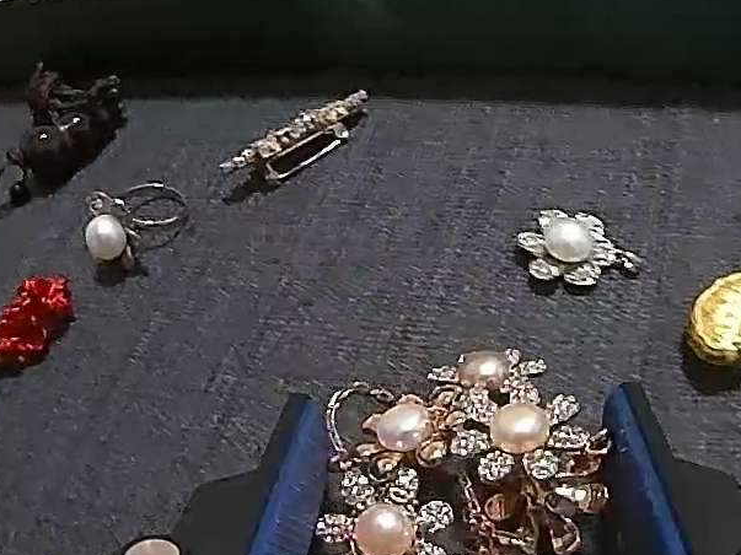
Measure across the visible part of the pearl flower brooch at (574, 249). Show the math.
Real span ~ 2.6 cm
Opposite edges: (516, 242), (637, 257)
Apparent span = sqrt((637 - 516)**2 + (257 - 242)**2) = 122 px
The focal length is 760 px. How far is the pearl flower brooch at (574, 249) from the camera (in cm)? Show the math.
Distance = focal length * real span / apparent span = 760 * 2.6 / 122 = 16.2 cm
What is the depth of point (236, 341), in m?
0.16
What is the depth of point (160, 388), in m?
0.15
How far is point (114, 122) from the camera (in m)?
0.21
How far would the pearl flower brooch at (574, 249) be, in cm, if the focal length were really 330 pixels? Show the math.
Distance = focal length * real span / apparent span = 330 * 2.6 / 122 = 7.0 cm
